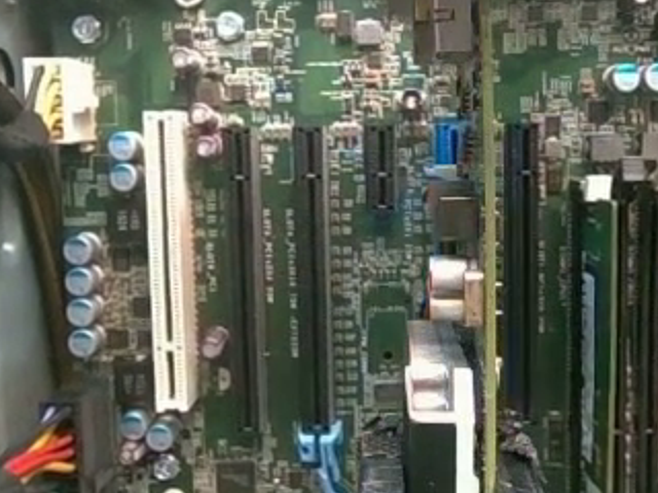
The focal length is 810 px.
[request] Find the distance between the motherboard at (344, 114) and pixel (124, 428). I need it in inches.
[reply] 4.4 inches
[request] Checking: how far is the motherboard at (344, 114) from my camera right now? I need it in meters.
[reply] 0.238 meters
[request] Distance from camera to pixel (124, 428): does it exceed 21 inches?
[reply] nope
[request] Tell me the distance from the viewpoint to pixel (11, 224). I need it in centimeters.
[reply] 23.3 centimeters
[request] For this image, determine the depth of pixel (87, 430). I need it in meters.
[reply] 0.234 meters
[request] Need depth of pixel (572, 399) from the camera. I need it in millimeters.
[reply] 242 millimeters
